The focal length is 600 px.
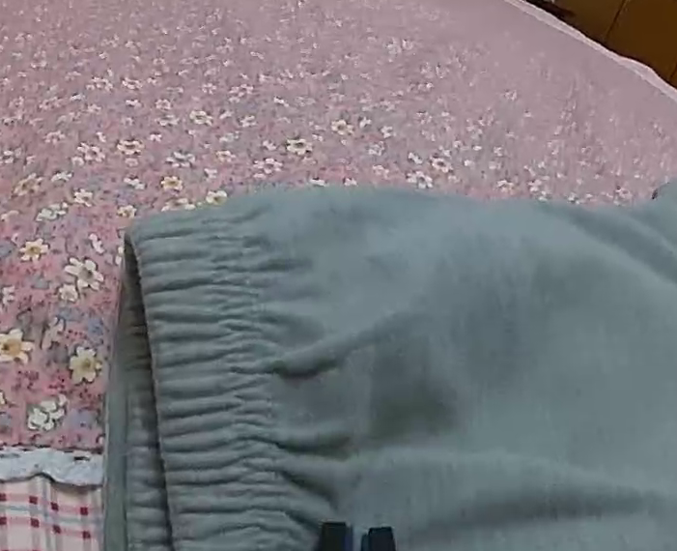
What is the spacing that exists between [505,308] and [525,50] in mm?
624

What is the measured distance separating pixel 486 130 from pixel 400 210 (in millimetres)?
238

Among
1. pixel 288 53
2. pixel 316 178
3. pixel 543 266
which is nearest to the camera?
pixel 543 266

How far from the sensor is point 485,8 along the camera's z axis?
936mm

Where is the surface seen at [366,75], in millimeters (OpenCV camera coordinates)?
(20, -144, 408)

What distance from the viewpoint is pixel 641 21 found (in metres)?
2.15

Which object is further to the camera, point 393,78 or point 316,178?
point 393,78

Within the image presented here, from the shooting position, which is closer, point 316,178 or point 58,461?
point 58,461

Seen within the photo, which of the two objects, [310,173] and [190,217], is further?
[310,173]

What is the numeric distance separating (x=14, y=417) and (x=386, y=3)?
66.6 centimetres

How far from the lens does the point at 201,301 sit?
13.5cm

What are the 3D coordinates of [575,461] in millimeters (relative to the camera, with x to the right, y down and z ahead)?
(65, 48, 145)

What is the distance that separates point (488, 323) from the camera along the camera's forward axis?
0.16 m

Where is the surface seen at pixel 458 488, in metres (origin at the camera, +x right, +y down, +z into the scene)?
(0.027, 0.048, 0.126)

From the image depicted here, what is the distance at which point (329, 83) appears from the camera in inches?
14.77

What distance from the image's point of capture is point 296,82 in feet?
1.18

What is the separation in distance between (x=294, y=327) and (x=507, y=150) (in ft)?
0.93

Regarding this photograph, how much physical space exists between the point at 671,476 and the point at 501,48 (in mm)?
593

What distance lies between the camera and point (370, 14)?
1.942 feet

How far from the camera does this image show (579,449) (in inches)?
5.88

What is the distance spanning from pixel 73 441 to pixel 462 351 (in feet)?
0.36

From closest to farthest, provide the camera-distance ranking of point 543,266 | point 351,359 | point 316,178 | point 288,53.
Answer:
point 351,359, point 543,266, point 316,178, point 288,53

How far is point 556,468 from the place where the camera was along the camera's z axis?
5.44 inches
